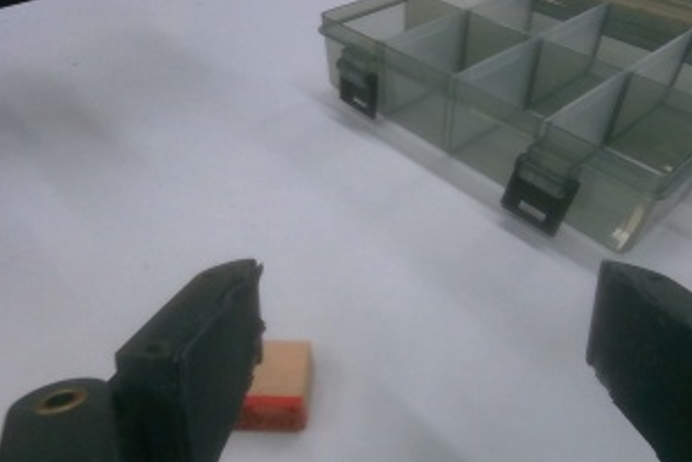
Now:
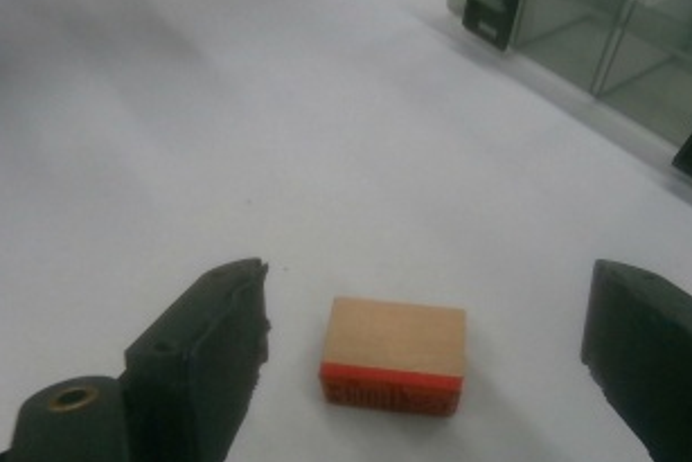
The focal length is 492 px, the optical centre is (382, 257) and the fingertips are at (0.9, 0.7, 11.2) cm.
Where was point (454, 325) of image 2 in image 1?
[299, 354]
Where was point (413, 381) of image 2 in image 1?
[261, 403]
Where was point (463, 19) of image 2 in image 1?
[340, 94]
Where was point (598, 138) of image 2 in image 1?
[450, 188]
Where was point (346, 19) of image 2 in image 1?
[242, 98]
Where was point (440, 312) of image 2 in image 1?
[288, 344]
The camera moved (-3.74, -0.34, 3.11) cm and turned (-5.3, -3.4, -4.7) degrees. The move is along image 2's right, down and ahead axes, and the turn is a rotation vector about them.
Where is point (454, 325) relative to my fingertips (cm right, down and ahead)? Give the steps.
Match in image 1: (299, 354)
Lens distortion: small
Corrected for the turn = (299, 354) rotated by (5.3, 3.4, 4.7) degrees = (324, 301)
Parallax in x = 324 - 454 = -130 px
Pixels from centre = 324 - 382 = -58 px
Depth = (focal length × move right - pixels from centre × move ahead) / parallax = (492 × (-3.74) - (-58) × 3.11) / (-130) = (-1840.08 - (-180.38)) / (-130) = -1659.7 / (-130) = 12.8 cm
Right of the camera = (x - centre x) × depth / focal length = (454 - 382) × 12.8 / 492 = 1.9 cm
Down from the camera = (y - centre y) × depth / focal length = (325 - 257) × 12.8 / 492 = 1.8 cm
From the fingertips = (right, down, depth) - fingertips = (1.9, 1.8, 12.8) - (0.9, 0.7, 11.2) = (1.0, 1.1, 1.6) cm
Between the fingers? maybe
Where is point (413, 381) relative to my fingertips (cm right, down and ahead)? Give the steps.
Match in image 1: (261, 403)
Lens distortion: small
Corrected for the turn = (261, 403) rotated by (5.3, 3.4, 4.7) degrees = (285, 344)
Parallax in x = 285 - 413 = -128 px
Pixels from centre = 285 - 382 = -97 px
Depth = (focal length × move right - pixels from centre × move ahead) / parallax = (492 × (-3.74) - (-97) × 3.11) / (-128) = (-1840.08 - (-301.67)) / (-128) = -1538.41 / (-128) = 12.0 cm
Right of the camera = (x - centre x) × depth / focal length = (413 - 382) × 12.0 / 492 = 0.8 cm
Down from the camera = (y - centre y) × depth / focal length = (381 - 257) × 12.0 / 492 = 3.0 cm
From the fingertips = (right, down, depth) - fingertips = (0.8, 3.0, 12.0) - (0.9, 0.7, 11.2) = (-0.1, 2.3, 0.8) cm
Between the fingers? no
